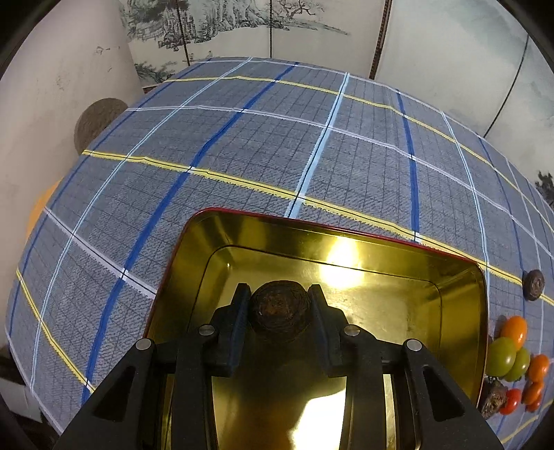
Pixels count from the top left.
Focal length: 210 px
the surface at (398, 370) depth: 58mm
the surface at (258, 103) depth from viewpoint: 237mm
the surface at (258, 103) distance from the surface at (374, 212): 199mm
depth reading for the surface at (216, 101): 243mm
